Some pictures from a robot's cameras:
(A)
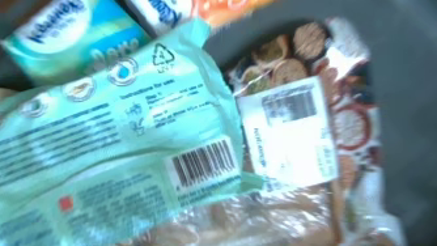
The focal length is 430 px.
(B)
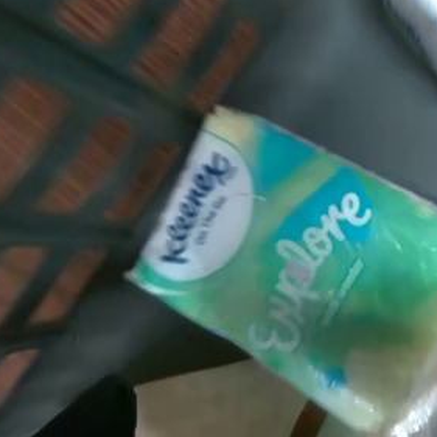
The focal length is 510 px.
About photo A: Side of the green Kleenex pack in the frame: left.
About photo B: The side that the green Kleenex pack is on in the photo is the right.
